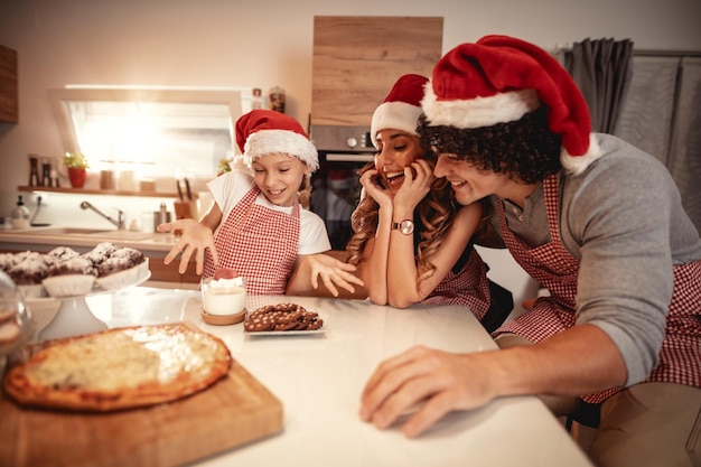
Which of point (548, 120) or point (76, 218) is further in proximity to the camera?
point (76, 218)

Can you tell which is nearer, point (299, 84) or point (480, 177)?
point (480, 177)

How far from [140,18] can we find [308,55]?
1439mm

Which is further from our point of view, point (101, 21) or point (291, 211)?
point (101, 21)

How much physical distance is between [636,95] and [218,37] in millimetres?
3269

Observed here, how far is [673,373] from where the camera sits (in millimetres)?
919

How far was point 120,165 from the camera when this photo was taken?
353 centimetres

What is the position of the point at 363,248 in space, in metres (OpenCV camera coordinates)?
(0.05, 0.06, 1.59)

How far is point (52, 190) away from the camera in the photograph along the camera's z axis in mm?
3365

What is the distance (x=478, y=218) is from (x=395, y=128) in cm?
43

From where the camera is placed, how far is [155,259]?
2795 mm

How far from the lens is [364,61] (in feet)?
8.49

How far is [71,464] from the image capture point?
45cm

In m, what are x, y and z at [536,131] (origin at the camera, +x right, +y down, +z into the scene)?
(0.45, -0.25, 0.98)

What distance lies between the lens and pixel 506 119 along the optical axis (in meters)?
0.95

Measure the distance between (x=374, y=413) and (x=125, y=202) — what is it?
139 inches

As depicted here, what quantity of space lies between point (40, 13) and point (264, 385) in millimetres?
4222

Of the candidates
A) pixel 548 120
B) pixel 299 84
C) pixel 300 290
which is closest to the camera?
pixel 548 120

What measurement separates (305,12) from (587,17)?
6.94 ft

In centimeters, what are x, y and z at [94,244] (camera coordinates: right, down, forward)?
(-177, 8, 278)

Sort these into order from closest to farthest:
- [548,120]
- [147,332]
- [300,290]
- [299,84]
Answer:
[147,332] → [548,120] → [300,290] → [299,84]

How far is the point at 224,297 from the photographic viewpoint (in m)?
0.98

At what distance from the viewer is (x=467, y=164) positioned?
109 cm
